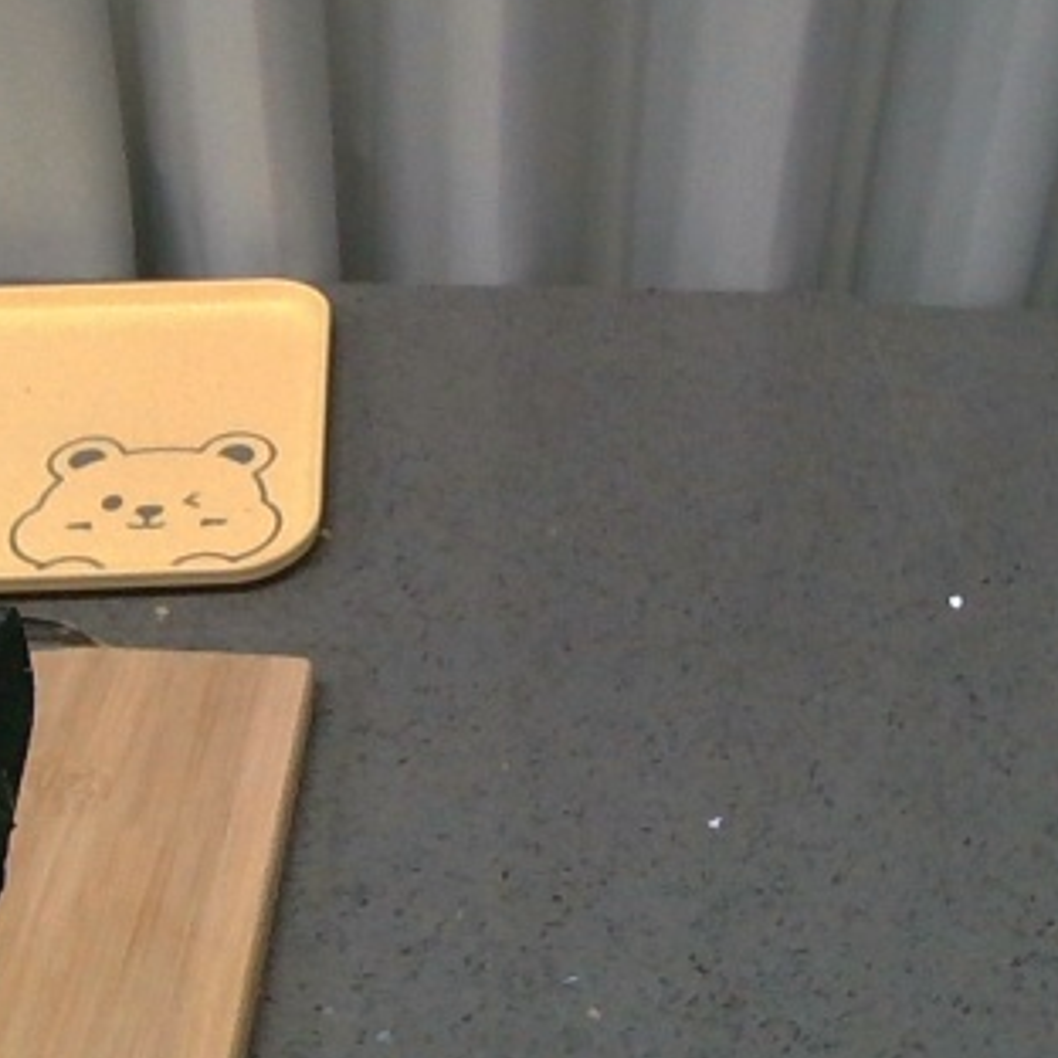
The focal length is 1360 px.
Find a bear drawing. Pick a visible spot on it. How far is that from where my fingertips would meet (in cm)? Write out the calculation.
Where the fingertips would meet: pixel (552, 645), depth ~ 10.0 cm
Bear drawing: pixel (123, 510), depth ~ 55.3 cm
Ahead = object depth - fingertip depth = 55.3 - 10.0 = 45.3 cm
Right of the fingertips ~ -14.0 cm
Down from the fingertips ~ 4.7 cm
Straight-line distance = sqrt(ahead**2 + right**2 + down**2) = sqrt(45.3**2 + (-14.0)**2 + 4.7**2) = 47.6 cm
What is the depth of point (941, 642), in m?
0.483
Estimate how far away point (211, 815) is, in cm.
39.2
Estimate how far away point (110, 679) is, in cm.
44.6
